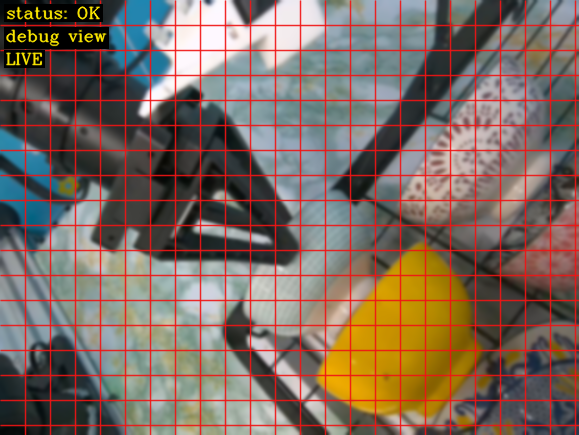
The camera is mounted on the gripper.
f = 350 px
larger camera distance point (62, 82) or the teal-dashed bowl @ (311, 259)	The teal-dashed bowl @ (311, 259)
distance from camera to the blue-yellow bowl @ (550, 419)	22.2 cm
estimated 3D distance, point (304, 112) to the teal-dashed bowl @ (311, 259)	23.1 cm
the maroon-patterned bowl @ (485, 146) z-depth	22.6 cm
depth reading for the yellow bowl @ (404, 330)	19.8 cm
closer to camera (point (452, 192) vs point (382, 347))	Point (382, 347)
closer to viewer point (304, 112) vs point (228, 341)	Point (228, 341)
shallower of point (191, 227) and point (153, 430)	Point (191, 227)
